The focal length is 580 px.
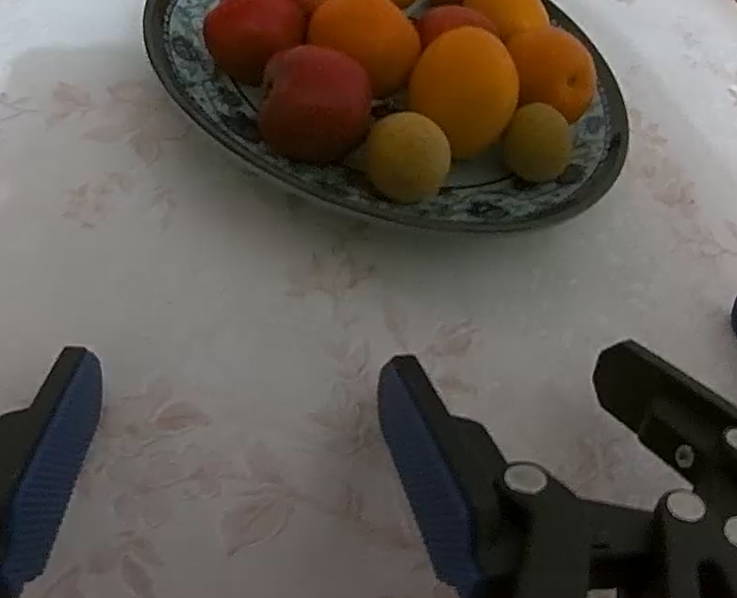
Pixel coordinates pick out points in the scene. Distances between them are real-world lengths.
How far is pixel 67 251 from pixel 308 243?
0.063 meters

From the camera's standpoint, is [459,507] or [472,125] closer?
[459,507]

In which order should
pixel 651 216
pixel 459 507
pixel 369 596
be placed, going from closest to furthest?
1. pixel 459 507
2. pixel 369 596
3. pixel 651 216

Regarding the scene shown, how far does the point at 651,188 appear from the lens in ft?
0.662

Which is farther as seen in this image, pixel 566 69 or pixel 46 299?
pixel 566 69

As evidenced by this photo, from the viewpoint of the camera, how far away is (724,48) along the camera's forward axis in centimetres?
29.1

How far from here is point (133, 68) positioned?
171mm

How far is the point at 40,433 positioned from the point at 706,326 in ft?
0.630

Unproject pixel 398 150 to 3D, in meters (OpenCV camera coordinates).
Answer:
(0.008, -0.037, 0.143)

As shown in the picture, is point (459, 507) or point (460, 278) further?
point (460, 278)

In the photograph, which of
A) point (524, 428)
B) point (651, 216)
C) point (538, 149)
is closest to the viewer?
point (524, 428)

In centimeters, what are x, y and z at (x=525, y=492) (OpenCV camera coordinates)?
(2.4, 2.9, 8.1)

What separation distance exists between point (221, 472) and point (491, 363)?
7.2 centimetres

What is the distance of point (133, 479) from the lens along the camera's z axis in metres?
0.111

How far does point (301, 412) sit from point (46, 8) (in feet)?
0.597

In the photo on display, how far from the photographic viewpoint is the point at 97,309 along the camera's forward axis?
127 mm

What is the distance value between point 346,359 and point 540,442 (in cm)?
5.4

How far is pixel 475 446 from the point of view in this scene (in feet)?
0.302

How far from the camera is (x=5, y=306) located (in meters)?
0.120

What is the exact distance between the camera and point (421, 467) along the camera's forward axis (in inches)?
3.80

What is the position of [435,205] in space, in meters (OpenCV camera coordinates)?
(0.019, -0.025, 0.159)

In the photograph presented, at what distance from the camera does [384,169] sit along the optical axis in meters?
0.145
